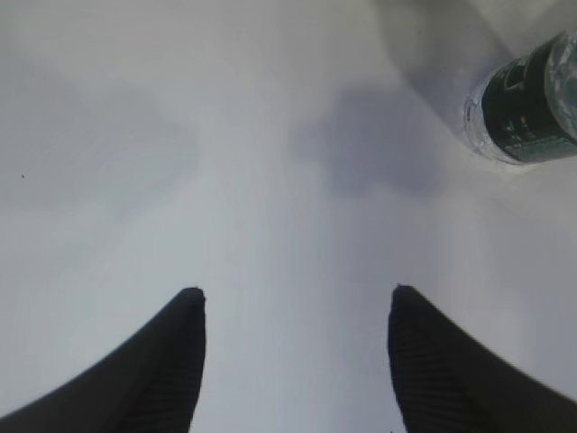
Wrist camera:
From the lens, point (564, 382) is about 27.9 centimetres away.
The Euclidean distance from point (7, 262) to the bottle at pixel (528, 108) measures 28.2 centimetres.
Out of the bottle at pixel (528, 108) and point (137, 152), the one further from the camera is point (137, 152).
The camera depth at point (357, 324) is 26.7 centimetres.
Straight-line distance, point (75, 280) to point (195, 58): 14.4 centimetres.
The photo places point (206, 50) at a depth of 25.9 centimetres.
